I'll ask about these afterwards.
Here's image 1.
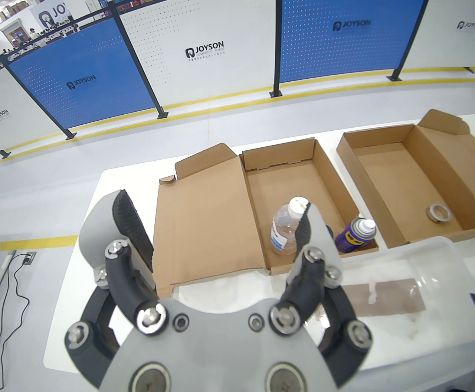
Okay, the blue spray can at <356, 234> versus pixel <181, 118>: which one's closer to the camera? The blue spray can at <356, 234>.
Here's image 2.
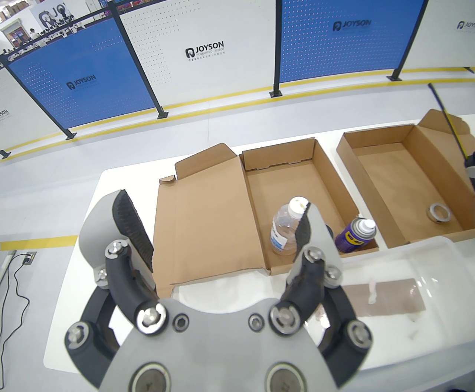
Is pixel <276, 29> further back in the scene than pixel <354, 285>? Yes.
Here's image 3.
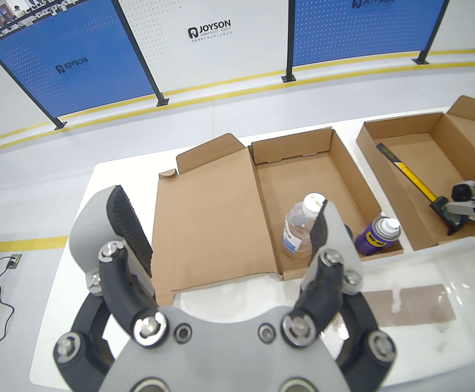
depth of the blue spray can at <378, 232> ~32 cm.
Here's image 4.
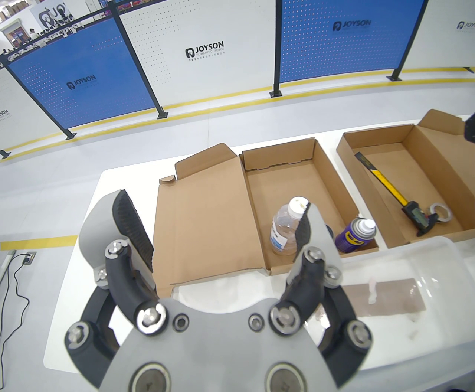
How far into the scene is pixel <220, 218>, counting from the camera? ~42 cm.
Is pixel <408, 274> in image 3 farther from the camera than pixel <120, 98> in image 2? No.
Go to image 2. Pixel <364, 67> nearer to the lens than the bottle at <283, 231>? No.
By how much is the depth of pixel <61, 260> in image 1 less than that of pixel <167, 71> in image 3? 71 cm.
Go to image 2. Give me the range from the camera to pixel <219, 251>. ~38 cm.
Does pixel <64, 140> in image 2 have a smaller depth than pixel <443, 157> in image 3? No.
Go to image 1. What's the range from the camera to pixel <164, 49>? ~176 cm.
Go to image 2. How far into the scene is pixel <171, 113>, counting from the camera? ~234 cm.
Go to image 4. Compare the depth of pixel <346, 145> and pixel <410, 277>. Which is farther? Pixel <346, 145>.
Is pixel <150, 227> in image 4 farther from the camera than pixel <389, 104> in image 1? No.
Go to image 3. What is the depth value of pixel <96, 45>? ~178 cm.
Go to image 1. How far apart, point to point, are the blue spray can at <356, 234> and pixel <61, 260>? ~194 cm.
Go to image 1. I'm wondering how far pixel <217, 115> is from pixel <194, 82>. ~46 cm.
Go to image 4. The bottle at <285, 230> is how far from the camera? ~31 cm.
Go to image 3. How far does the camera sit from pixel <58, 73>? ~193 cm.
